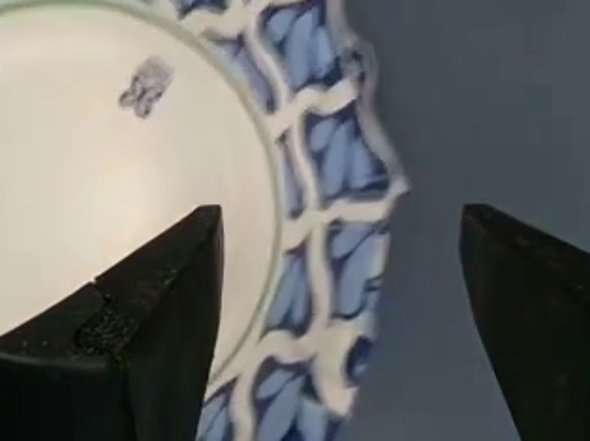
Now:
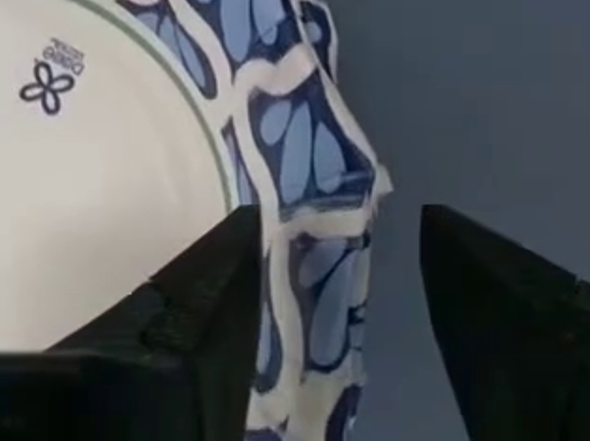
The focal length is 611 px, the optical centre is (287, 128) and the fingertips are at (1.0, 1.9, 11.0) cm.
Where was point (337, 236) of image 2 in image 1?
[361, 221]
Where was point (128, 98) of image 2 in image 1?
[204, 109]
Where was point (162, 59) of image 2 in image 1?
[233, 80]
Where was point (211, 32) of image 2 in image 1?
[276, 64]
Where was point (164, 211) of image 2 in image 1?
[226, 200]
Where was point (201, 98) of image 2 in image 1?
[262, 113]
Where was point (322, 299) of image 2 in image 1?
[347, 268]
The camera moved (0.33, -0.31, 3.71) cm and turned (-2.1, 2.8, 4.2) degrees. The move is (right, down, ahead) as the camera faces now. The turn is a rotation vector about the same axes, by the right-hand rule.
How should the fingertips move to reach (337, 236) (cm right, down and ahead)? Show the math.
Same point in image 1: (361, 221)
Lens distortion: small
Without the rotation = (361, 221) rotated by (2.1, -2.8, -4.2) degrees = (336, 193)
Shift in y = 193 − 236 = -43 px
Pixels from centre = 193 − 128 = 65 px
Depth = (focal length × move down − pixels from centre × move ahead) ÷ shift = (611 × (-0.31) − 65 × 3.71) ÷ (-43) = (-189.41 − 241.15) ÷ (-43) = -430.56 ÷ (-43) = 10.0 cm
Right of the camera = (x − centre x) × depth ÷ focal length = (337 − 287) × 10.0 ÷ 611 = 0.8 cm
Down from the camera = (y − centre y) × depth ÷ focal length = (236 − 128) × 10.0 ÷ 611 = 1.8 cm
From the fingertips = (right, down, depth) − fingertips = (0.8, 1.8, 10.0) − (1.0, 1.9, 11.0) = (-0.2, -0.1, -1.0) cm
Between the fingers? yes
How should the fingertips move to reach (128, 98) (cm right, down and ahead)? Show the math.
Same point in image 1: (204, 109)
Lens distortion: small
Without the rotation = (204, 109) rotated by (2.1, -2.8, -4.2) degrees = (171, 94)
Shift in x = 171 − 128 = 43 px
Pixels from centre = 171 − 287 = -116 px
Depth = (focal length × move right − pixels from centre × move ahead) ÷ shift = (611 × 0.33 − (-116) × 3.71) ÷ 43 = (201.63 − (-430.36)) ÷ 43 = 631.99 ÷ 43 = 14.7 cm
Right of the camera = (x − centre x) × depth ÷ focal length = (128 − 287) × 14.7 ÷ 611 = -3.8 cm
Down from the camera = (y − centre y) × depth ÷ focal length = (98 − 128) × 14.7 ÷ 611 = -0.7 cm
From the fingertips = (right, down, depth) − fingertips = (-3.8, -0.7, 14.7) − (1.0, 1.9, 11.0) = (-4.8, -2.6, 3.7) cm
Between the fingers? no
